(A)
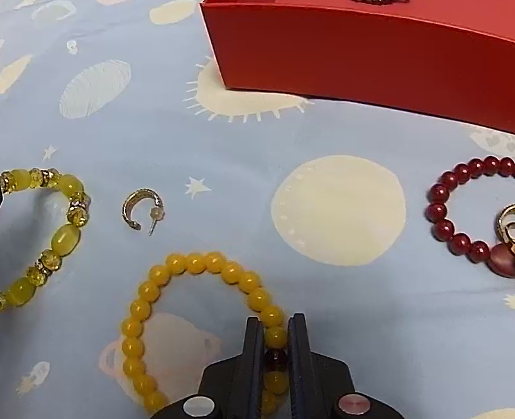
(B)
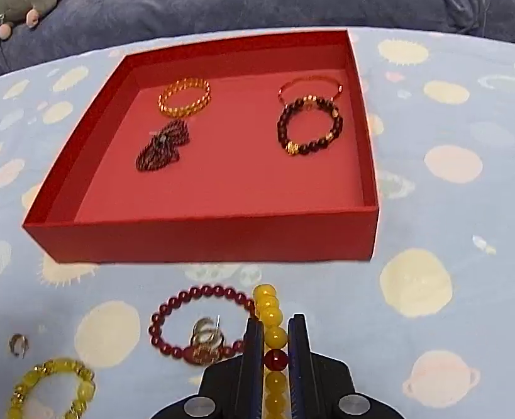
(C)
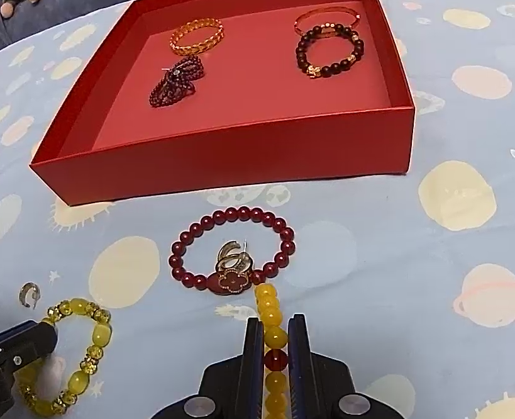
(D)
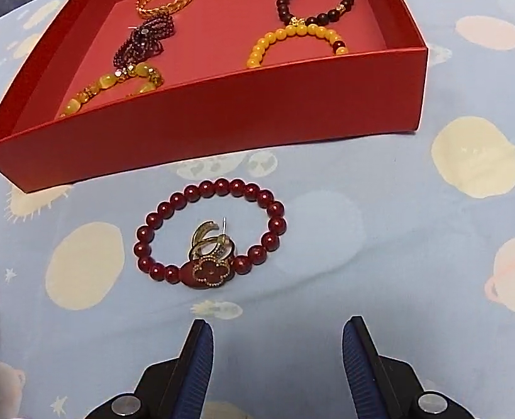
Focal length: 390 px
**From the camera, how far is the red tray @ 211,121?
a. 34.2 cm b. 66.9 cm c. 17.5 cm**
c

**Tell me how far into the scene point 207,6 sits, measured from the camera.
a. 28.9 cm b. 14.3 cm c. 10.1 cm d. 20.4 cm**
a

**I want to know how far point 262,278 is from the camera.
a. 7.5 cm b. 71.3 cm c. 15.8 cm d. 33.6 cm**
c

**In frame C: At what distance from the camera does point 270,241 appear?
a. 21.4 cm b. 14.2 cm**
a

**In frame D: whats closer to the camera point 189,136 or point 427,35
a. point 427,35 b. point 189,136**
b

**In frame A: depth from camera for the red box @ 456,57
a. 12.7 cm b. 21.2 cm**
a

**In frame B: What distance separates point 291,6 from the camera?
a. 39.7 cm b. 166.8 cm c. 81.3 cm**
c

